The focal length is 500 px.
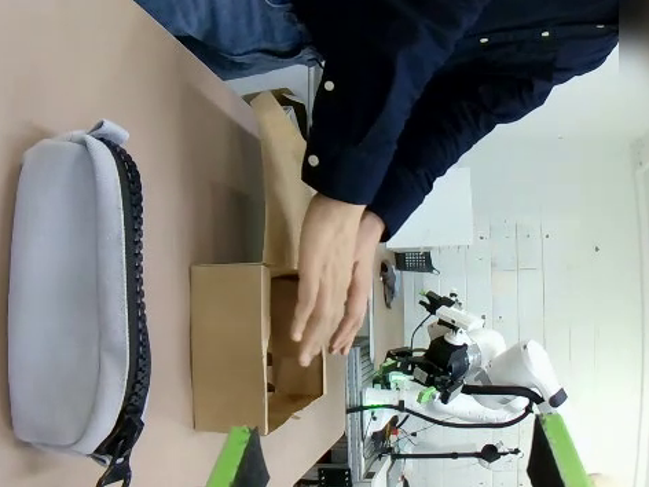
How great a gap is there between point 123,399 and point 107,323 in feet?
0.16

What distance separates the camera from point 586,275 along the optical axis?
3117mm

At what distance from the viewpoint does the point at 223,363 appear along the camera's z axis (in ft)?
1.68

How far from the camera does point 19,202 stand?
287 mm

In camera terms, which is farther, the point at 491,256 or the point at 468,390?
the point at 491,256

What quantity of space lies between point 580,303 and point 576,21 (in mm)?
2980

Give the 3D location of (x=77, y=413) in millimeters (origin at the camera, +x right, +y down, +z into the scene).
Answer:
(-154, 101, 270)

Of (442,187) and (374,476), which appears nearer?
(374,476)

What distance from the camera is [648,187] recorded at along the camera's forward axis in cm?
297.8

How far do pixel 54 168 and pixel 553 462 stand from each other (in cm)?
31.4

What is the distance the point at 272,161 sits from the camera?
1.804ft

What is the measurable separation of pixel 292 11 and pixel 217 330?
1.499 feet

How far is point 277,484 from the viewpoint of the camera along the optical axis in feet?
2.32

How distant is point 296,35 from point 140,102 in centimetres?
34.4

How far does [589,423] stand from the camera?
9.932ft

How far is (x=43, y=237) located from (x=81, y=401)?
0.344 feet

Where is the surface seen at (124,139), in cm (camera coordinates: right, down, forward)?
(-14.1, -7.4, 32.7)

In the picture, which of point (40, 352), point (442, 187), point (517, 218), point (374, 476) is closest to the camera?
point (40, 352)

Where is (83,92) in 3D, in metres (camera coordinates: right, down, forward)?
(-0.200, -0.126, 0.368)

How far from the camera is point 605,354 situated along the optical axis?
9.993ft

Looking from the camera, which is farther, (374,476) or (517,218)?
(517,218)

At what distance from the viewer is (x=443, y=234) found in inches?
90.16

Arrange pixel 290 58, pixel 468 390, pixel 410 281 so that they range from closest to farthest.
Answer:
pixel 290 58 → pixel 468 390 → pixel 410 281
